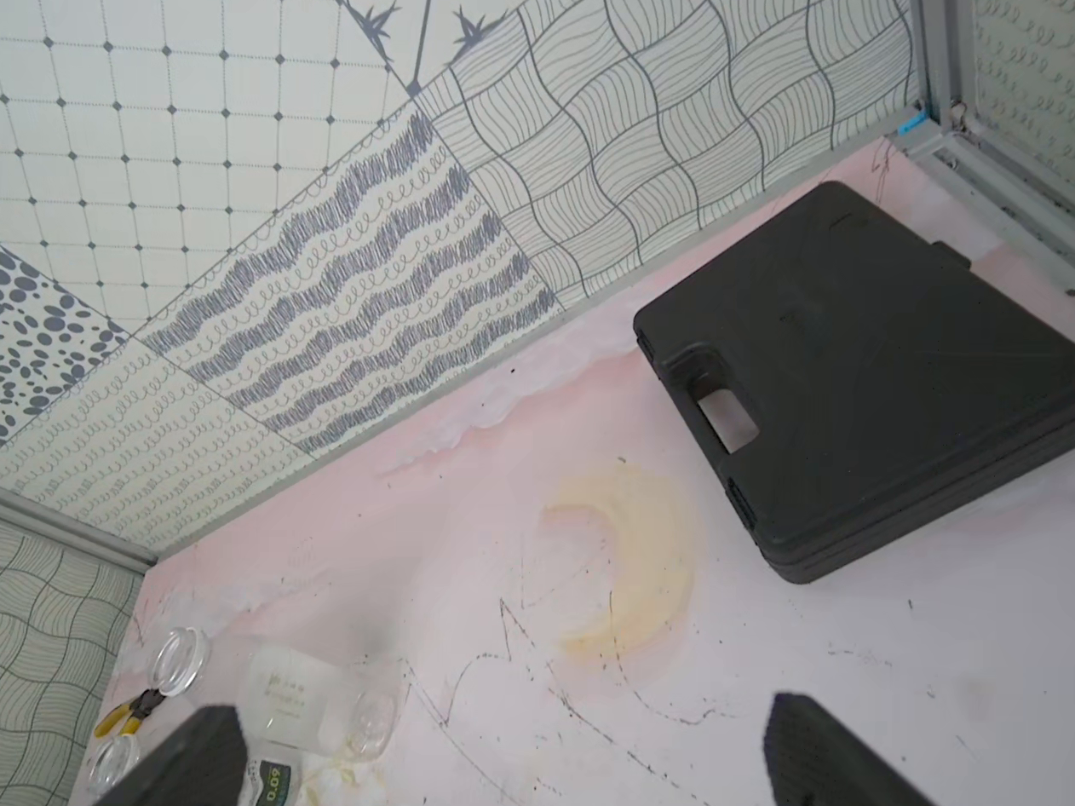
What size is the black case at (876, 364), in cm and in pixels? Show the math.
Physical span ≈ 23.3 cm
Edge pixels: (786, 209), (958, 506)
Span in pixels = √((958 − 786)² + (506 − 209)²) = 343 px
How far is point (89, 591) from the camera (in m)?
0.888
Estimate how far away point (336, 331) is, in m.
0.670
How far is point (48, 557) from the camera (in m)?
0.859
